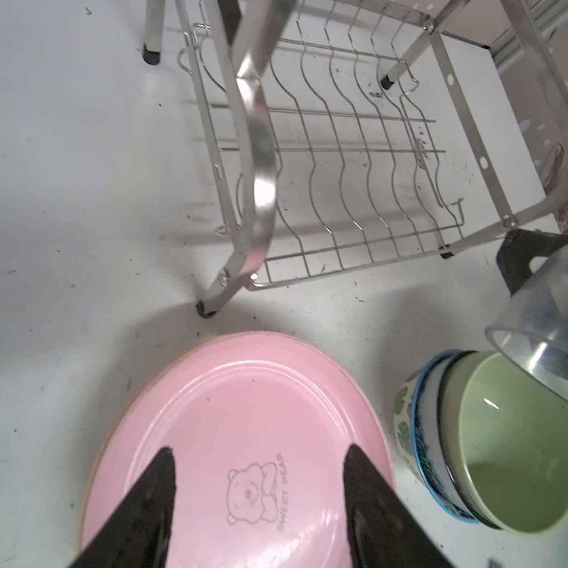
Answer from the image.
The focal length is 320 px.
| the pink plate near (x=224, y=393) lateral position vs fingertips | left: 0.022 m |
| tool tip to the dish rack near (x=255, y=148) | 0.108 m |
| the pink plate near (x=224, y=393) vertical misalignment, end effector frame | down: 0.078 m |
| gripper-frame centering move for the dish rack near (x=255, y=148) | right: 0.001 m, then up: 0.073 m |
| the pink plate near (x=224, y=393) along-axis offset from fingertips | 0.103 m |
